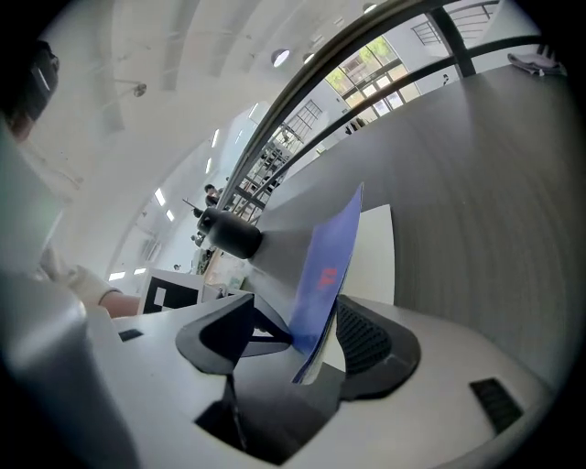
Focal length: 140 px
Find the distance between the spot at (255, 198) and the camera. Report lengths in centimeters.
112.0 centimeters
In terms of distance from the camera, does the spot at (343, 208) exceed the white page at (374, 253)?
Yes
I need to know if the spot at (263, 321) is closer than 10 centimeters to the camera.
No
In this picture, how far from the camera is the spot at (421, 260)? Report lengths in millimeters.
110 millimeters
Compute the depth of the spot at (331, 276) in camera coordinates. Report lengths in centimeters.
18.7 centimeters
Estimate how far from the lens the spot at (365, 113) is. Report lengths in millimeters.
4722 millimeters
